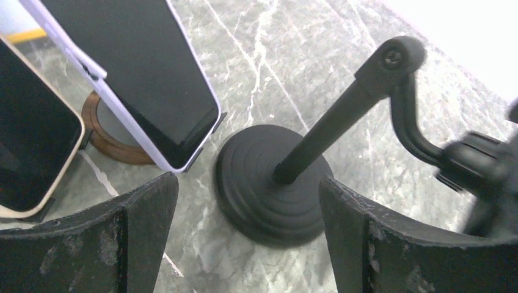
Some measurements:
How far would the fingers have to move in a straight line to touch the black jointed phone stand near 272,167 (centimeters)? 8.0 cm
